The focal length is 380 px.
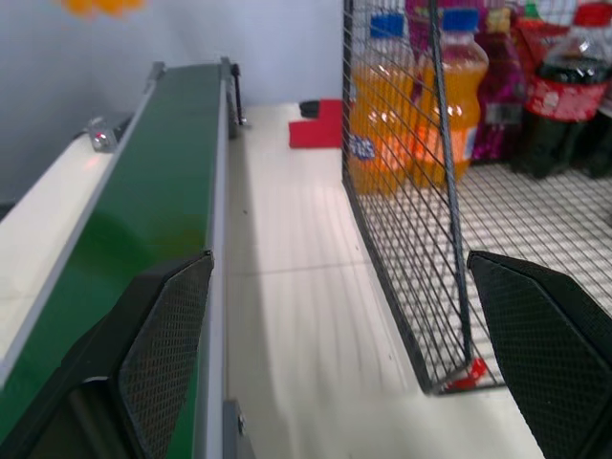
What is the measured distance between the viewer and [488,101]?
0.41 metres

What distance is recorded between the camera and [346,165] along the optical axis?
15.74 inches

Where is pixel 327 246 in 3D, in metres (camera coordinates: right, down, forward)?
(0.019, 0.013, 0.335)

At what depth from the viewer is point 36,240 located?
372 millimetres

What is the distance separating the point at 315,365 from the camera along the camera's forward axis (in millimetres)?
240

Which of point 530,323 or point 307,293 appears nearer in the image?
point 530,323

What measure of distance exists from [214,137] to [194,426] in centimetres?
27.6

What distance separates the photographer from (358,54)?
12.85 inches

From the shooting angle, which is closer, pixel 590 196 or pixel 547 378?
pixel 547 378

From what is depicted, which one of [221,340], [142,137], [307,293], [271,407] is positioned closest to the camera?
[221,340]

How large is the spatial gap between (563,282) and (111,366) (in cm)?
8.1

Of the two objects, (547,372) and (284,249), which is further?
(284,249)

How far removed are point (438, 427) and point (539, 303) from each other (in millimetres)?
166

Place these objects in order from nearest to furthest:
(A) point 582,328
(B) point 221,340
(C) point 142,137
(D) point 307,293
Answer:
(A) point 582,328 < (B) point 221,340 < (D) point 307,293 < (C) point 142,137

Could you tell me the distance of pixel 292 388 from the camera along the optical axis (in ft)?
0.75

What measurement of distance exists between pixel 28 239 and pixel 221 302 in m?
0.30

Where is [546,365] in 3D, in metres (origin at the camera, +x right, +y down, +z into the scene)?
(0.045, 0.025, 0.070)

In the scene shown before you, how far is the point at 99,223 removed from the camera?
24.5 centimetres

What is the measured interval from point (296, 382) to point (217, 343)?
81 millimetres

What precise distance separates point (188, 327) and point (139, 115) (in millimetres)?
401

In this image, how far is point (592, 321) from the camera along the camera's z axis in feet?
0.21

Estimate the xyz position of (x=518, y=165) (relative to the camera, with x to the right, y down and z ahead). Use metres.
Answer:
(0.226, -0.069, 0.398)

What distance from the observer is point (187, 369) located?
8.2cm
